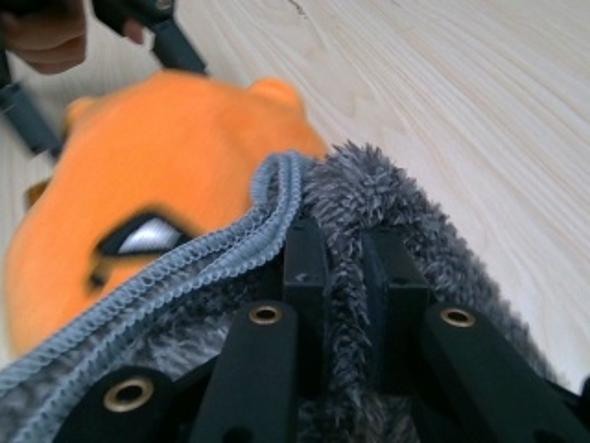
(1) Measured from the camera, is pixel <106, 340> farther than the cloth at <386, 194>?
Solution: No
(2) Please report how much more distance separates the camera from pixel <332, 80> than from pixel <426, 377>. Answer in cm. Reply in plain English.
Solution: With pixel <426, 377> set to zero depth, pixel <332, 80> sits at 22.8 centimetres.
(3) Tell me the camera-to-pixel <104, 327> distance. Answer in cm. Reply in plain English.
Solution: The range from the camera to pixel <104, 327> is 8.3 centimetres.
